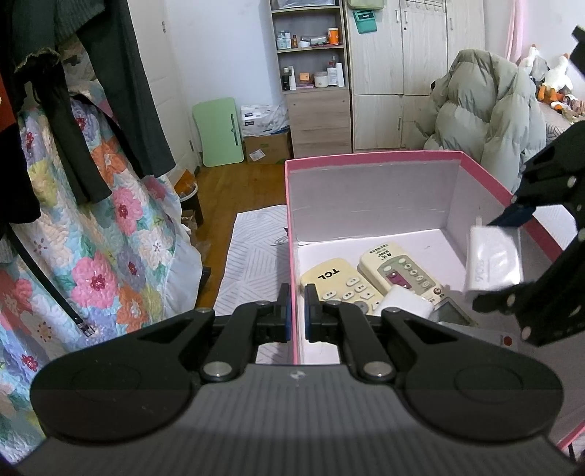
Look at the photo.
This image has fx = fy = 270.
Query: How far from the camera would you say the surface at 202,120 is (metres)? Round it.
Result: 2.2
Query: Estimate how far from the lens the surface at 254,169 is. Report lengths in metres. Round it.
Result: 2.2
Query: Find the real distance, not the image one, between the surface at 190,350 and the surface at 211,239. Report lengths in metres. Round it.
Result: 1.6
Query: how much further back is the surface at 206,114 compared to the surface at 236,457
Report lengths in metres. Round it.
Result: 2.1
Query: Need depth of the surface at 211,239 from the camera. Report lengths in metres. Round it.
Result: 1.6
Query: Say whether the surface at 190,350 is located less than 0.1 m from the camera that shot this.
Result: yes
Query: I want to know how far the surface at 202,120 is from the surface at 236,457. Report lengths in metres. Round it.
Result: 2.5
Query: Give me the range from the camera to the surface at 356,261. Report lengths in metres. Round it.
Result: 0.3
